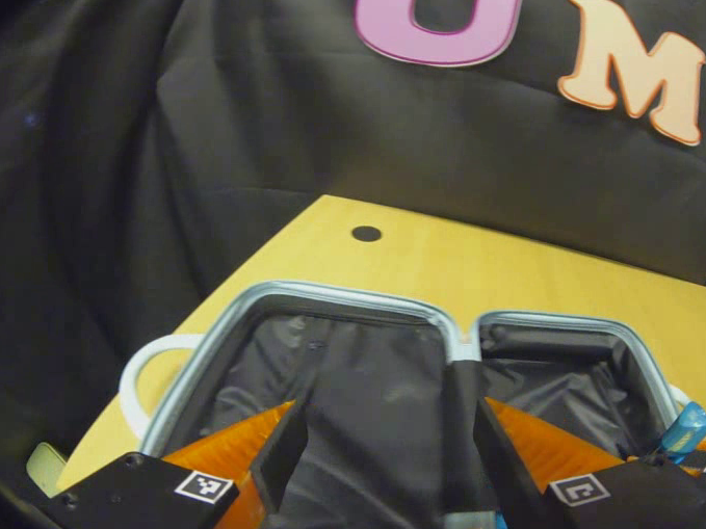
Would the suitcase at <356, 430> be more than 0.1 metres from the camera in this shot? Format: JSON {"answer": true}
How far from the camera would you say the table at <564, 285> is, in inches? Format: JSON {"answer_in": 18.6}
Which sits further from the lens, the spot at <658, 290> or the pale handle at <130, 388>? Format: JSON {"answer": "spot at <658, 290>"}
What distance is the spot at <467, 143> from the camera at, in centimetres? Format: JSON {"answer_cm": 51.5}
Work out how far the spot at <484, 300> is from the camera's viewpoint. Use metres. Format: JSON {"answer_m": 0.435}
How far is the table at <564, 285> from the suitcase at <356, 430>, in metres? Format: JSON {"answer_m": 0.435}
